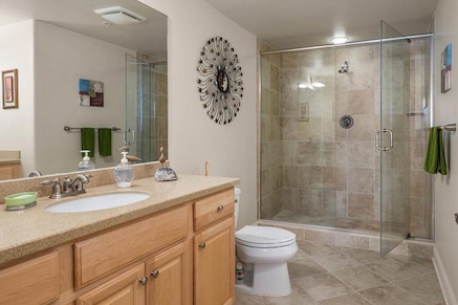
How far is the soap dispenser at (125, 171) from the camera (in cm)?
178.0
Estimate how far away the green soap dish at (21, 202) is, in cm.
126.0
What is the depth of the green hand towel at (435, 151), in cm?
233.2
